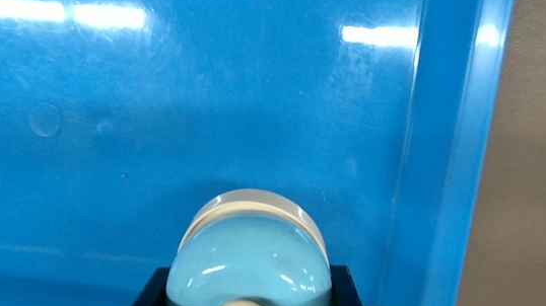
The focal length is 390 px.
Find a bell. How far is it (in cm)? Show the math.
Position in the image: (249, 291)
Edge pixels: (166, 285), (331, 285)
Apparent size = 331 - 166 = 165 px
Physical size: about 5.4 cm
Depth = focal length * physical size / apparent size = 390 * 5.4 / 165 = 12.8 cm
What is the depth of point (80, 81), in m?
0.187
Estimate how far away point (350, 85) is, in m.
0.181
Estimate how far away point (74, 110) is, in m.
0.189
